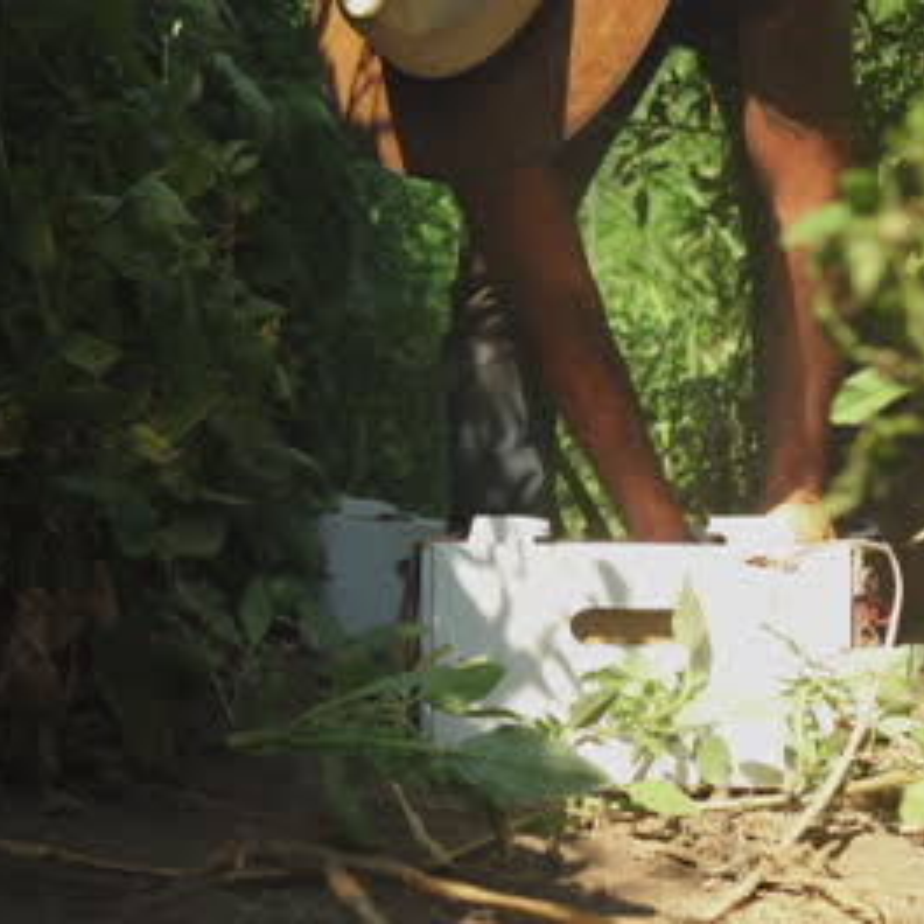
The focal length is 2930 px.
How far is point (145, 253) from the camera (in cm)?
207.4
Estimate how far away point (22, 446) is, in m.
2.048
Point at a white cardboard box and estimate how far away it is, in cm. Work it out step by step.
Pixel: (596, 579)
Edge pixels: (421, 610), (848, 642)
Size in the image = sqrt((848 - 421)^2 + (642 - 610)^2) = 428 px
Actual size: about 34.0 cm
Distance from the camera = focal length * actual size / size in the image = 2930 * 34.0 / 428 = 232.8 cm
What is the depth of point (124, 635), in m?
2.053
